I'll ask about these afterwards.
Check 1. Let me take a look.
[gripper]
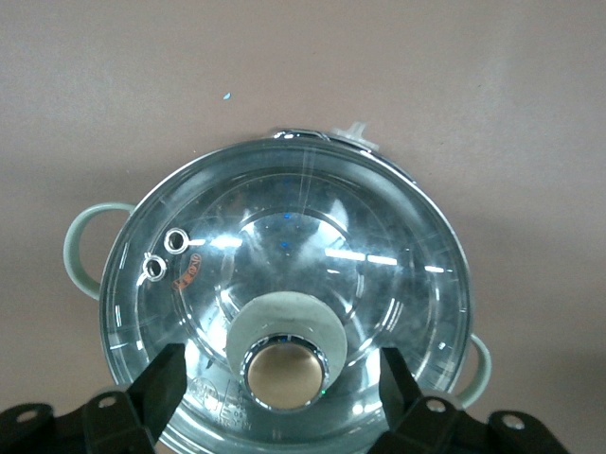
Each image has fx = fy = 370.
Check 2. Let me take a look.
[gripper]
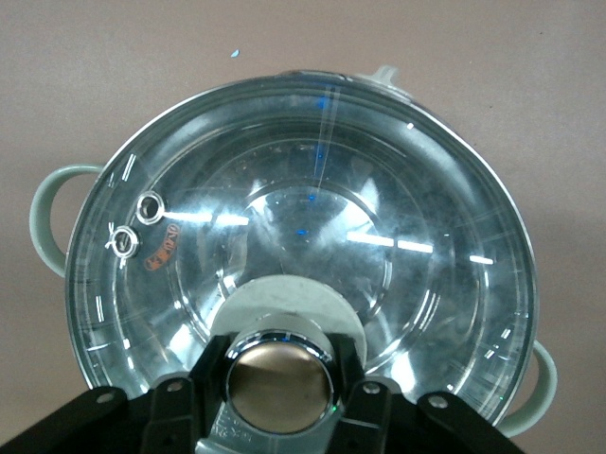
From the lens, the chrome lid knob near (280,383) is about 0.135m away.
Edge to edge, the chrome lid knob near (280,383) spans 0.037m.
